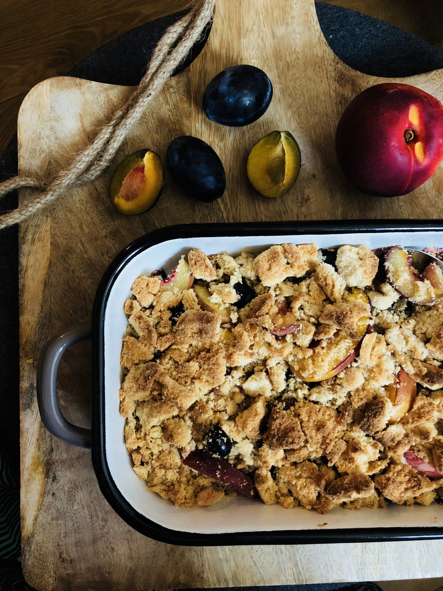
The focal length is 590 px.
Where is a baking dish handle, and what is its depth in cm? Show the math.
Location: (51, 387)
Endpoints: (59, 333), (62, 440)
Span in pixels = sqrt((62 - 59)^2 + (440 - 333)^2) = 107 px
Actual span ≈ 6.4 cm
Depth = focal length * actual span / span in pixels = 590 * 6.4 / 107 = 35.3 cm
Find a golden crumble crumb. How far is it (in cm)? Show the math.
Location: (403, 483)
Endpoints: (374, 481), (435, 485)
Span in pixels = sqrt((435 - 374)^2 + (485 - 481)^2) = 61 px
Actual span ≈ 3.6 cm
Depth = focal length * actual span / span in pixels = 590 * 3.6 / 61 = 34.8 cm
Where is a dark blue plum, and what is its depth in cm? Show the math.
Location: (237, 96)
Endpoints: (205, 112), (269, 79)
Span in pixels = sqrt((269 - 205)^2 + (112 - 79)^2) = 72 px
Actual span ≈ 4.6 cm
Depth = focal length * actual span / span in pixels = 590 * 4.6 / 72 = 37.7 cm
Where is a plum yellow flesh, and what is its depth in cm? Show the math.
Location: (274, 164)
Endpoints: (265, 196), (283, 131)
Span in pixels = sqrt((283 - 265)^2 + (196 - 131)^2) = 67 px
Actual span ≈ 4.3 cm
Depth = focal length * actual span / span in pixels = 590 * 4.3 / 67 = 37.9 cm
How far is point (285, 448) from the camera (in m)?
0.347
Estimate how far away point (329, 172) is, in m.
0.399
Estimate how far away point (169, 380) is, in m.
0.352
